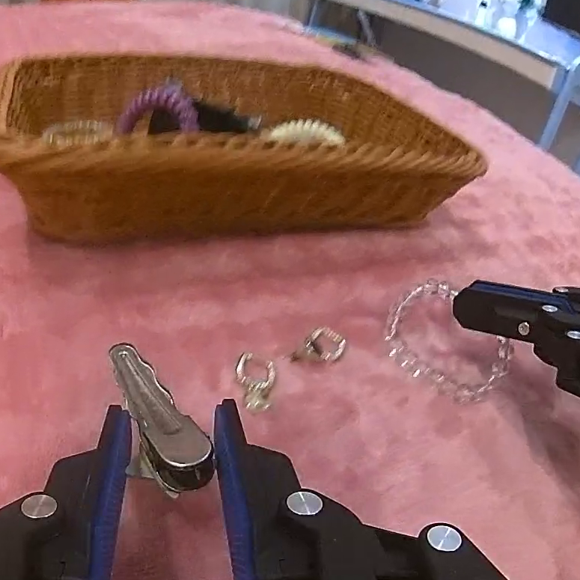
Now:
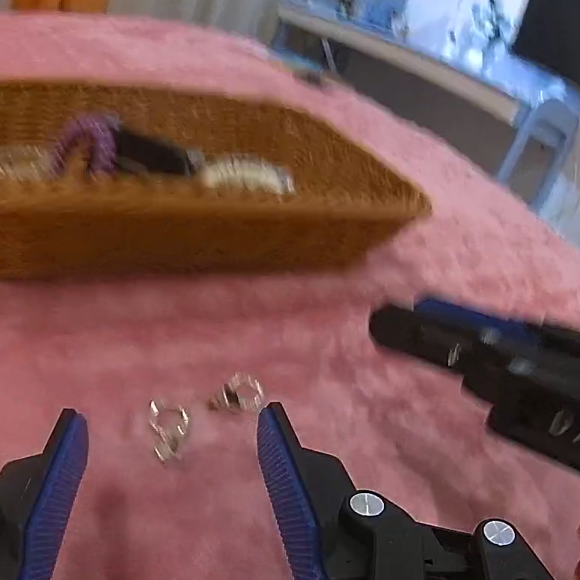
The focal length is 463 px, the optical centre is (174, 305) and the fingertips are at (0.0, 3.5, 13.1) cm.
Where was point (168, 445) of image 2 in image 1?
[257, 395]
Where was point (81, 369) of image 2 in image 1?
[163, 327]
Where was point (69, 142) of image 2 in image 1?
[133, 104]
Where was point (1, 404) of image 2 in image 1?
[83, 365]
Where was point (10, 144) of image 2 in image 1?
[64, 119]
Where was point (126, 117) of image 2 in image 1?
[179, 87]
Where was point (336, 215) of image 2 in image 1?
[398, 169]
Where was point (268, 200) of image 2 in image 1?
[331, 157]
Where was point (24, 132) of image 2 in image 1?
[78, 107]
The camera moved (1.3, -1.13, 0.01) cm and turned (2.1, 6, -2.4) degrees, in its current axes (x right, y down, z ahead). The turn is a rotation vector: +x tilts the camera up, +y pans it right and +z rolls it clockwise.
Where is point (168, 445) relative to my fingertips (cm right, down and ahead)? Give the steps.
Same point in image 1: (257, 395)
Lens distortion: too large to triangulate
Estimated depth ≈ 16.3 cm
Right of the camera ≈ -0.2 cm
Down from the camera ≈ 5.1 cm
Offset = (right, down, depth) - fingertips = (-0.2, 5.1, 16.3) - (0.0, 3.5, 13.1) = (-0.2, 1.6, 3.2) cm
Is that point where the fingertips would close? no
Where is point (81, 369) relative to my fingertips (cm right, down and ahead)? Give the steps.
Same point in image 1: (163, 327)
Lens distortion: small
Without the rotation = (163, 327) rotated by (-2.1, -6, 2.4) degrees = (113, 343)
Shift in x = 113 - 81 = 32 px
Pixels from centre = 113 - 174 = -61 px
Depth = (focal length * move right - pixels from centre * move ahead) / shift = (463 * 1.3 - (-61) * 0.01) / 32 = (601.9 - (-0.61)) / 32 = 602.51 / 32 = 18.8 cm
Right of the camera = (x - centre x) * depth / focal length = (81 - 174) * 18.8 / 463 = -3.8 cm
Down from the camera = (y - centre y) * depth / focal length = (369 - 305) * 18.8 / 463 = 2.6 cm
Offset = (right, down, depth) - fingertips = (-3.8, 2.6, 18.8) - (0.0, 3.5, 13.1) = (-3.8, -0.9, 5.7) cm
Is that point where the fingertips would close? no
